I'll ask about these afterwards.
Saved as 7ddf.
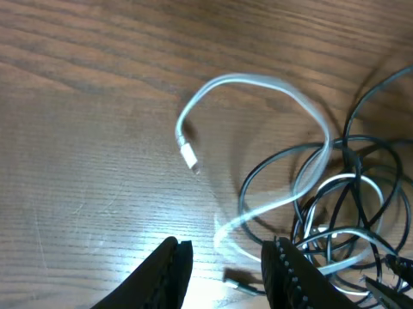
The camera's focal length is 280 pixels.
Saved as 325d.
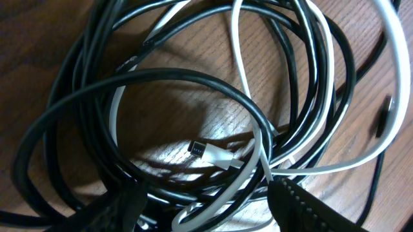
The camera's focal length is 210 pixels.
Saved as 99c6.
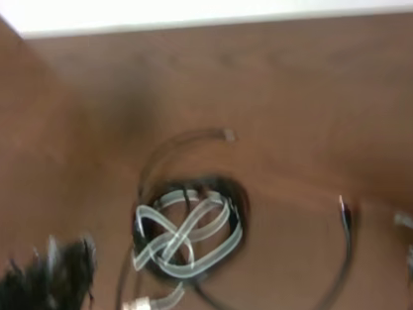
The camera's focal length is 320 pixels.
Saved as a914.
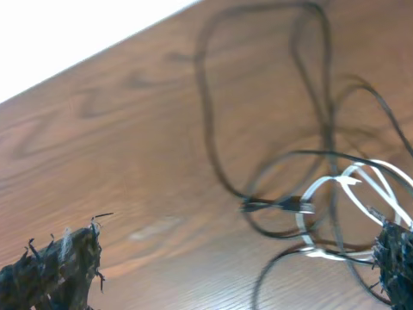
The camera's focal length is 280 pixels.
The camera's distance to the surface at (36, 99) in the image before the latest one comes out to 72.9 centimeters.
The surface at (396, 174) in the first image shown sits 29.1 centimeters from the camera.
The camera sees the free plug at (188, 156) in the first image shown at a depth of 25.9 centimeters.
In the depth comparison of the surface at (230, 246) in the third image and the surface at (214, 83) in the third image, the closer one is the surface at (230, 246) in the third image.
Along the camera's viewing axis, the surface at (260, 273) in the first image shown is 28.6 centimeters out.
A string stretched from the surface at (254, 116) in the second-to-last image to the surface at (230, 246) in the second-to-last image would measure 19.0 centimeters.
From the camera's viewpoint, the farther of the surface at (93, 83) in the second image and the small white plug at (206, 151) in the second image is the small white plug at (206, 151) in the second image.
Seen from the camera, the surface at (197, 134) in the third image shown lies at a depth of 48.6 centimeters.
